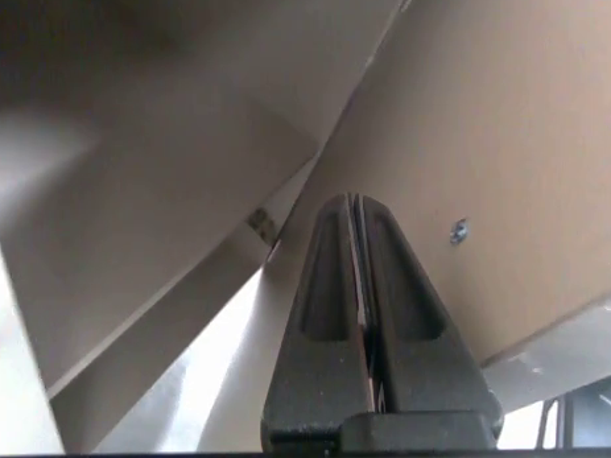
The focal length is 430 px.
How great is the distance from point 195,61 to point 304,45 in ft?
0.464

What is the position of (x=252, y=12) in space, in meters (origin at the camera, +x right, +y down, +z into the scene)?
(-0.052, -0.217, 0.434)

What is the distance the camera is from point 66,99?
39.5 cm

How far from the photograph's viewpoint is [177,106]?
44.5cm

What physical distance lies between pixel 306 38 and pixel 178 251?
240mm

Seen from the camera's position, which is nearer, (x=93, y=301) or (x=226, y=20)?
(x=93, y=301)

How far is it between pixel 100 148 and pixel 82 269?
0.120 m

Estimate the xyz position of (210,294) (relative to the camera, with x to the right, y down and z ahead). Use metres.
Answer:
(-0.124, 0.086, 0.570)

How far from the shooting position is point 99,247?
325 mm

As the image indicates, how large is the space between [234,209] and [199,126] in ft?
0.348

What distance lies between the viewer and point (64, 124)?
1.237 ft

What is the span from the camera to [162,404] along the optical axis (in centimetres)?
66.1

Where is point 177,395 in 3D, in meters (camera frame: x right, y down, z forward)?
(-0.199, 0.259, 0.677)

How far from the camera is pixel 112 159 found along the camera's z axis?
0.376 meters

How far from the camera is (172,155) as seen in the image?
0.405 metres

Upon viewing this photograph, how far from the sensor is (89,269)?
313 millimetres

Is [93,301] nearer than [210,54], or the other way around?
[93,301]

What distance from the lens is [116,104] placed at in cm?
41.4

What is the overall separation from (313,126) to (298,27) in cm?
10.1

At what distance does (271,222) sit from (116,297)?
303 millimetres
